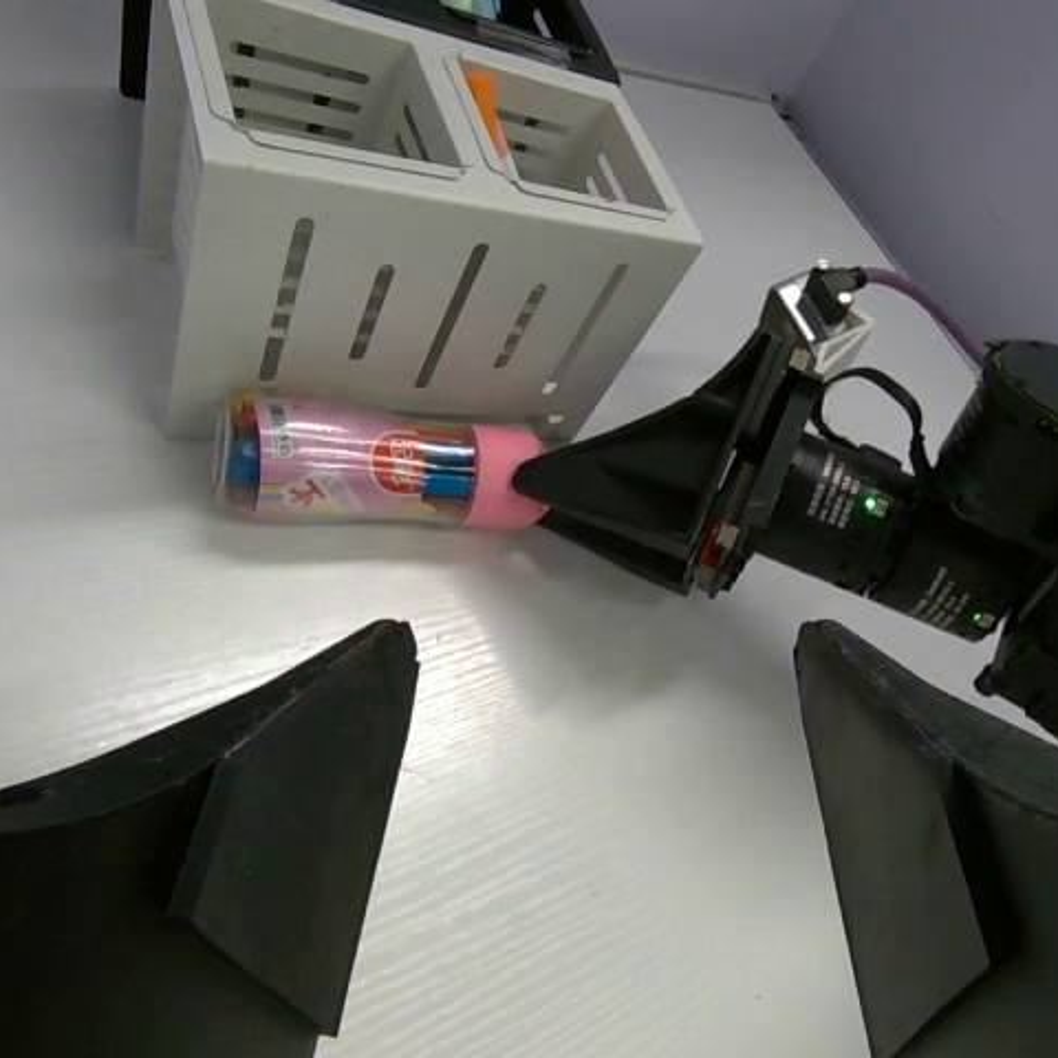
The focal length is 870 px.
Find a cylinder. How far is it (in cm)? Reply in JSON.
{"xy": [294, 457], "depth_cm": 31.2}
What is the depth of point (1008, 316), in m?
0.754
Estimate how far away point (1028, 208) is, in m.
0.725
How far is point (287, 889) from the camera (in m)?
0.096
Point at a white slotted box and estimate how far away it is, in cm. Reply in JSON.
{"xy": [353, 236], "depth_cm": 28.5}
